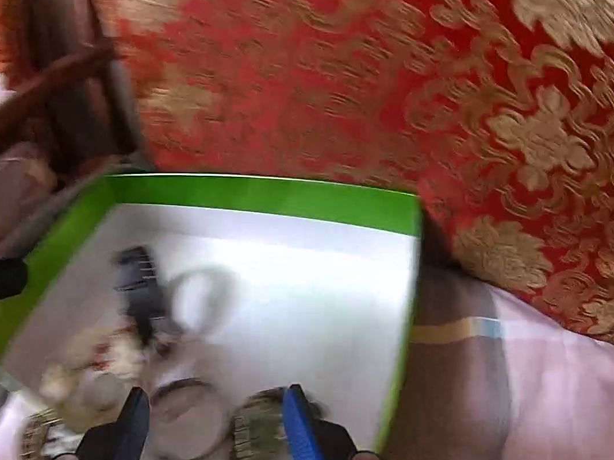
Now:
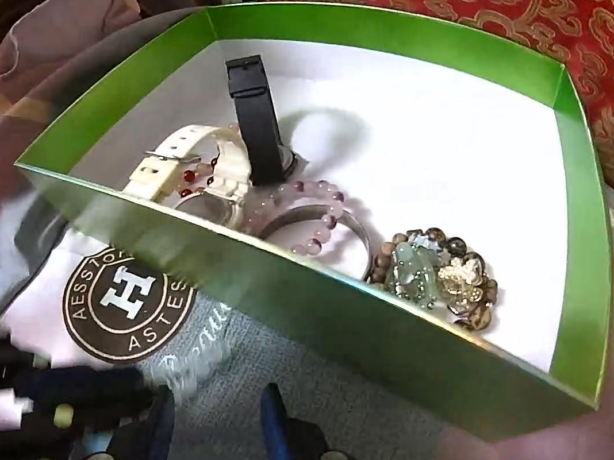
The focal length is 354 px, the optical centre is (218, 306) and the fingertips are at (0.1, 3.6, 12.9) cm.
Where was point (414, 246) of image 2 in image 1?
[259, 408]
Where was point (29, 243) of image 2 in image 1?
out of view
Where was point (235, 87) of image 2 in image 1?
[119, 282]
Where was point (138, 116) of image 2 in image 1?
[53, 298]
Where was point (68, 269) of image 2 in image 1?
[16, 424]
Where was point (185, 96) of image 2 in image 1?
[90, 274]
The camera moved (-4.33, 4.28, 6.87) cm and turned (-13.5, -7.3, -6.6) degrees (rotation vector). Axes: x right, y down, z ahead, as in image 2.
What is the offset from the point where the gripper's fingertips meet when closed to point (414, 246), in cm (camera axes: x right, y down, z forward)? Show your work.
Same point in image 1: (259, 408)
Lens distortion: too large to triangulate
Depth ≈ 14.1 cm
Right of the camera ≈ 8.9 cm
Down from the camera ≈ -2.7 cm
From the fingertips = (right, down, depth) - fingertips = (8.9, -2.7, 14.1) - (0.1, 3.6, 12.9) = (8.8, -6.3, 1.2) cm
Between the fingers? no
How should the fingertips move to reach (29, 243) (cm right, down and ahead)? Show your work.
Same point in image 1: out of view, so can't triangulate
Depth ≈ 22.6 cm
Right of the camera ≈ -13.5 cm
Down from the camera ≈ -4.5 cm
From the fingertips = (right, down, depth) - fingertips = (-13.5, -4.5, 22.6) - (0.1, 3.6, 12.9) = (-13.6, -8.1, 9.7) cm
Between the fingers? no
